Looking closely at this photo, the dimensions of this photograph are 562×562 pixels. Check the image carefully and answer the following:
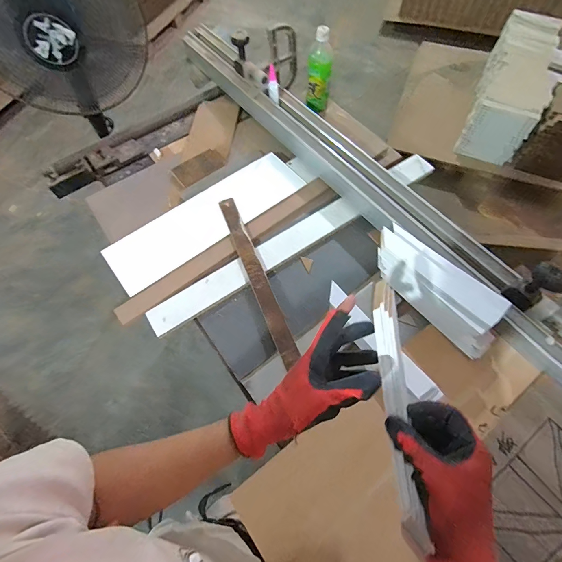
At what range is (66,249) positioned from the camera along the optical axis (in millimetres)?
2016

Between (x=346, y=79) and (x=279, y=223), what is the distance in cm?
200.3

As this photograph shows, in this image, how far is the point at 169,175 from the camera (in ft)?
2.77

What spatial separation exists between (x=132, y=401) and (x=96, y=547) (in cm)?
146.8

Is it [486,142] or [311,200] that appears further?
[486,142]

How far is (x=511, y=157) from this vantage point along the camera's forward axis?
1.67 meters

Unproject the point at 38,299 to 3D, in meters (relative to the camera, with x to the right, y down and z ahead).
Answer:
(-1.304, 0.102, 1.755)

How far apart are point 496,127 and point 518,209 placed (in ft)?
1.55

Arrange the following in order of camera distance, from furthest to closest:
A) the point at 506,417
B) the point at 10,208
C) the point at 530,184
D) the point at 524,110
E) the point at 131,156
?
the point at 10,208 > the point at 530,184 > the point at 524,110 > the point at 131,156 > the point at 506,417

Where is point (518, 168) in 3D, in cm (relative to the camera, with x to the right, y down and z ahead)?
(122.8, -58.4, 168.7)

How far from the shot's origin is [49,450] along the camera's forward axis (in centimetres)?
25.1

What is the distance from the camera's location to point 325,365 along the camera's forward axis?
14.85 inches

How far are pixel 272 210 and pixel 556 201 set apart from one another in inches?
69.01

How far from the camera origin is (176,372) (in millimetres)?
1550

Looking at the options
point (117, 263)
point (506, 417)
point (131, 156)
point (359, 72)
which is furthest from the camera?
point (359, 72)

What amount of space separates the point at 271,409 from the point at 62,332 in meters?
1.69

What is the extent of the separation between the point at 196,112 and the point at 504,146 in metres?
1.54

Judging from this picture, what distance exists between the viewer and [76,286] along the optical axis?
5.631 ft

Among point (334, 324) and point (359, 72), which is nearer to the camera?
point (334, 324)

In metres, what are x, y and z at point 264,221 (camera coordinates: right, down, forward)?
(-0.038, -0.141, 0.778)

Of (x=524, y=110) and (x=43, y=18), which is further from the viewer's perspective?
(x=524, y=110)

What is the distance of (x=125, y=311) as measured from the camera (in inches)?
26.70

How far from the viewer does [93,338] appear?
159.9 centimetres
